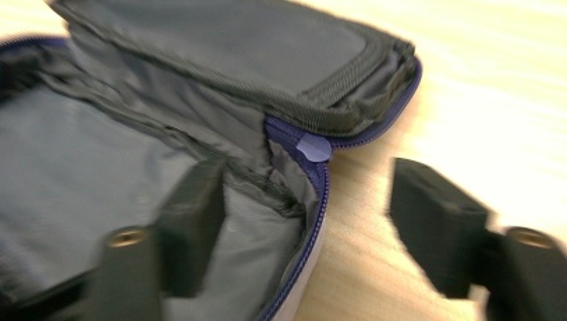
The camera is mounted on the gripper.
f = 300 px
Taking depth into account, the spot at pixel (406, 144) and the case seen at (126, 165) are 146 mm apart.
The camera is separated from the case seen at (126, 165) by 160 mm.
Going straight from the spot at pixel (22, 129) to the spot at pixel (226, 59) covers 136 mm.
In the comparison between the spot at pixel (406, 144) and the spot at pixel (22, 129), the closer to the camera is the spot at pixel (406, 144).
